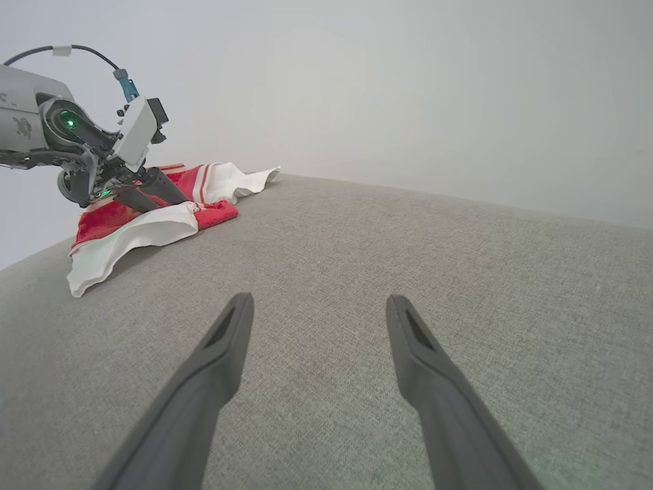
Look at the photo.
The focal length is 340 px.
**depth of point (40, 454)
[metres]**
0.161 metres

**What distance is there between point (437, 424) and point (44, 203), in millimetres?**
1082 millimetres

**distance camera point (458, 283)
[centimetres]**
20.2 centimetres

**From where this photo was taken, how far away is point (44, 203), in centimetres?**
83.3 centimetres

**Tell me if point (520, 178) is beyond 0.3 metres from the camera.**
Yes

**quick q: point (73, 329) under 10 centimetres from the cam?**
No

